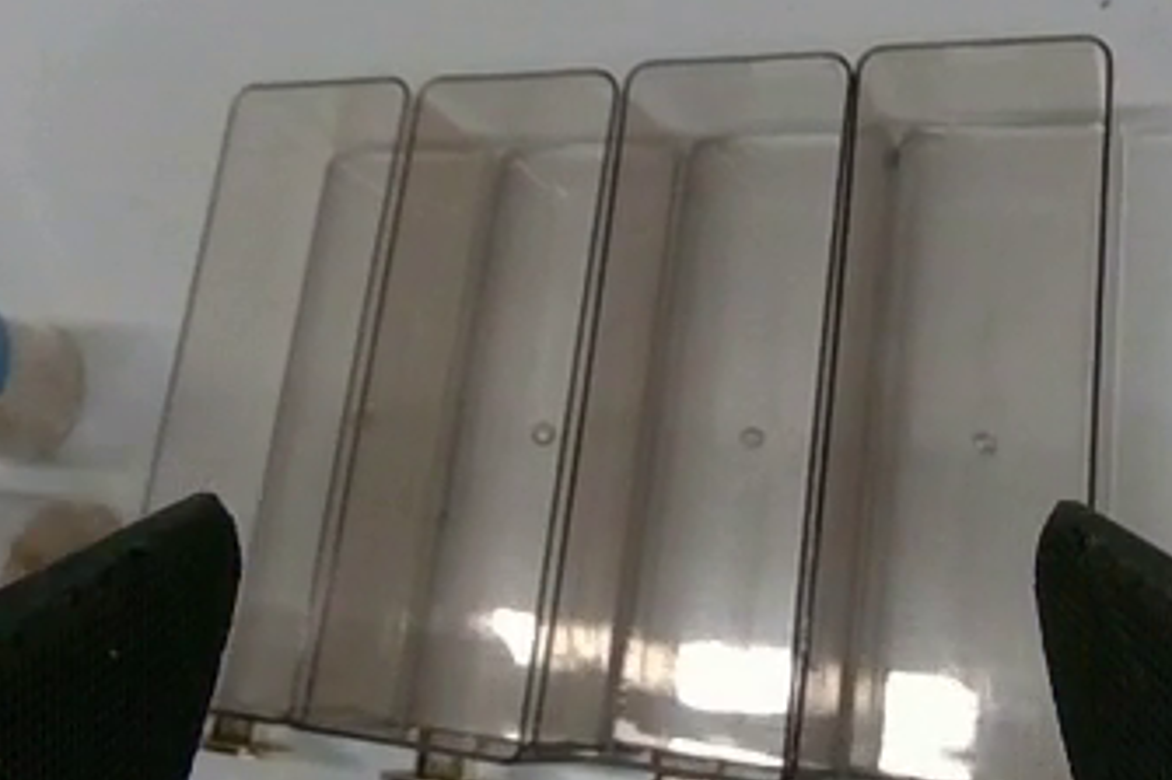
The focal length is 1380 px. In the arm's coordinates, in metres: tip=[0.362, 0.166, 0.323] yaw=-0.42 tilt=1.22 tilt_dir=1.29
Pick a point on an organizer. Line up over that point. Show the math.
Organizer: pixel (641, 428)
Going straight down, the gripper lands at: (1020, 708)
Error right in the image ≈ -0.124 m
Error up in the image ≈ 0.099 m
Image right, in the arm's axes = (cos(yaw), sin(yaw)) = (cos(-0.42), sin(-0.42)) = (0.913, -0.408)
Image up, in the arm's axes = (-sin(yaw), cos(yaw)) = (0.408, 0.913)
Move = error right × image right + error up × image up = -0.124 × (0.913, -0.408) + 0.099 × (0.408, 0.913) = (-0.073, 0.141) m
Goal = tip + move = (0.362, 0.166) + (-0.073, 0.141) = (0.289, 0.307) m
Distance to move = √((-0.073)² + 0.141²) = 0.159 m
Lined up before the move (within 0.02 m)? 0.159 ≥ 0.02, so no
